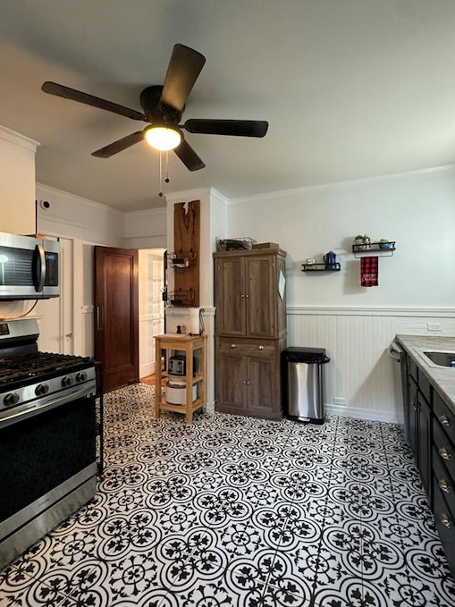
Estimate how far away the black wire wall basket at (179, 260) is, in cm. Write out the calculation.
Endpoints: (166, 259), (195, 258)
True size ≈ 36.0 cm
Size in the image = √((195 - 166)² + (259 - 258)²) = 29 px
Focal length ≈ 320 px
Distance from the camera = focal length × true size / size in the image = 320 × 36.0 / 29 = 397.2 cm
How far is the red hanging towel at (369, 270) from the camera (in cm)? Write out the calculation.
Endpoints: (369, 256), (369, 287)
True size ≈ 35.0 cm
Size in the image = 287 - 256 = 31 px
Distance from the camera = focal length × true size / size in the image = 320 × 35.0 / 31 = 361.3 cm
